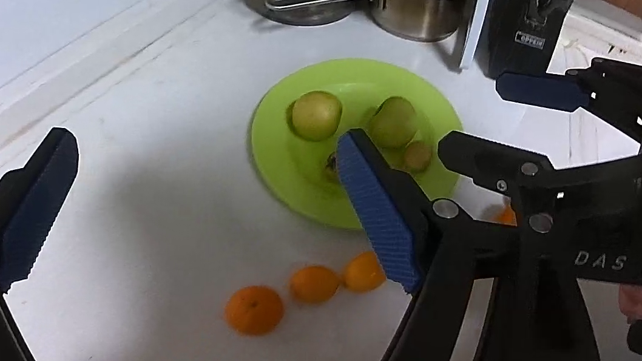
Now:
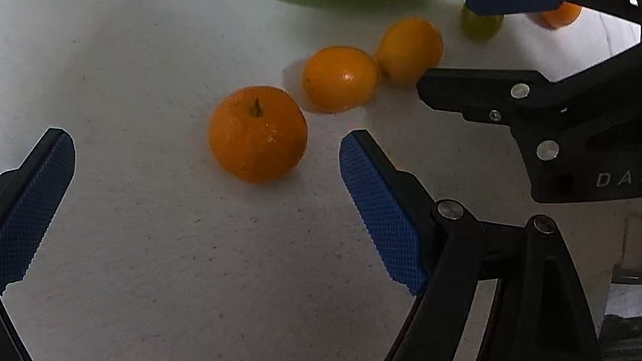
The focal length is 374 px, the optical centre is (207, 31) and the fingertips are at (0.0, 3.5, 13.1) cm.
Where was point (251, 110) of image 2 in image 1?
[251, 304]
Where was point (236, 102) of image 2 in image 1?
[243, 296]
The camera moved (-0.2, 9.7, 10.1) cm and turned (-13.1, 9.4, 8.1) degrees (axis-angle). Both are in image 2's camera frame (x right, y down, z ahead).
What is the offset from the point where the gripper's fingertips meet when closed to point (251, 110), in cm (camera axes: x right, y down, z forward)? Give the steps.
In image 1: (251, 304)
Lens distortion: too large to triangulate
Depth ≈ 13.8 cm
Right of the camera = (x − centre x) × depth ÷ focal length = (251 − 207) × 13.8 ÷ 374 = 1.6 cm
Down from the camera = (y − centre y) × depth ÷ focal length = (110 − 31) × 13.8 ÷ 374 = 2.9 cm
Offset = (right, down, depth) − fingertips = (1.6, 2.9, 13.8) − (0.0, 3.5, 13.1) = (1.6, -0.6, 0.7) cm
Between the fingers? maybe
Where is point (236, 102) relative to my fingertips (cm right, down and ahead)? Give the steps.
In image 1: (243, 296)
Lens distortion: too large to triangulate
Depth ≈ 14.4 cm
Right of the camera = (x − centre x) × depth ÷ focal length = (236 − 207) × 14.4 ÷ 374 = 1.1 cm
Down from the camera = (y − centre y) × depth ÷ focal length = (102 − 31) × 14.4 ÷ 374 = 2.7 cm
Offset = (right, down, depth) − fingertips = (1.1, 2.7, 14.4) − (0.0, 3.5, 13.1) = (1.1, -0.8, 1.3) cm
Between the fingers? maybe
